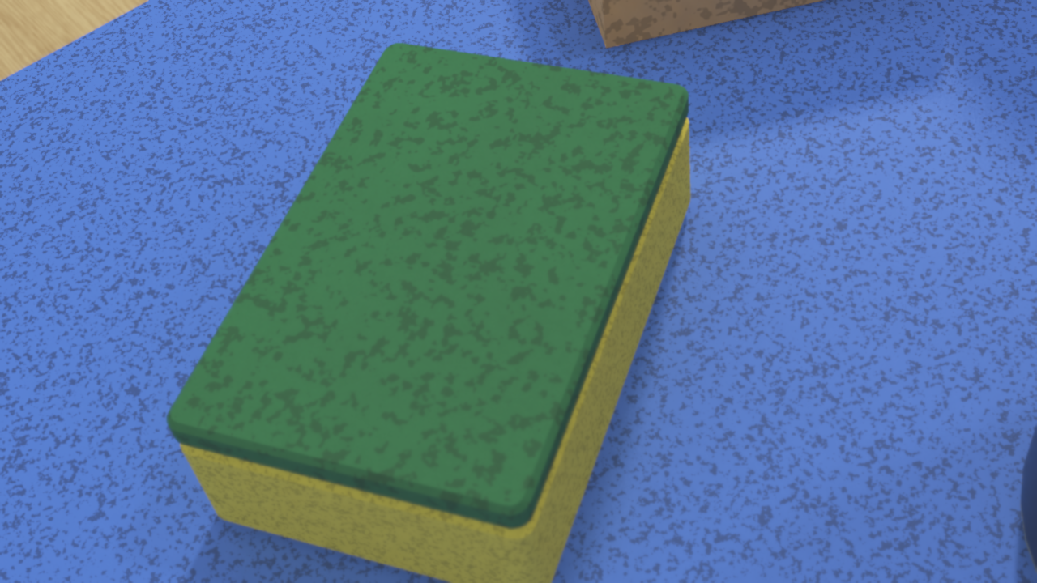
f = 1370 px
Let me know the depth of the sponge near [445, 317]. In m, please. 0.222 metres.
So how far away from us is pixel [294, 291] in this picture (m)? 0.229 metres.
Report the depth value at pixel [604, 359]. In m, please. 0.226 metres.
